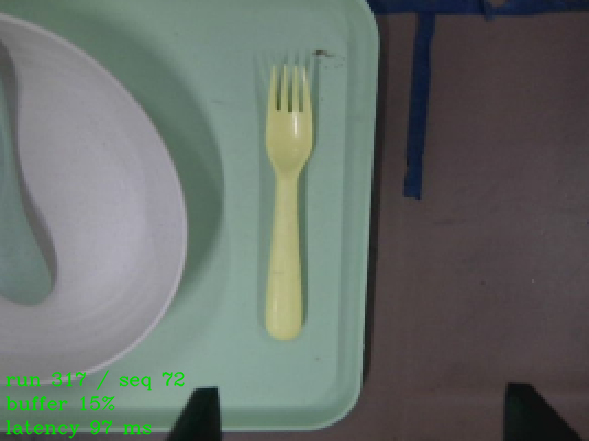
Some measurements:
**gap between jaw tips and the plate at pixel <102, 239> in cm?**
18.2 centimeters

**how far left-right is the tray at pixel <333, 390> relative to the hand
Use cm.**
left: 0.8 centimeters

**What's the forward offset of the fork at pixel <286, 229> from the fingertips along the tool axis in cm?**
11.4 centimeters

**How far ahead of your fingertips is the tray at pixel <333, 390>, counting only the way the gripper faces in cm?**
13.7 centimeters

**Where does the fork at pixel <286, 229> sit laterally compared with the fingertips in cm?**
left: 3.5 centimeters

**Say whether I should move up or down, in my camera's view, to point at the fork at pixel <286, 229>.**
up

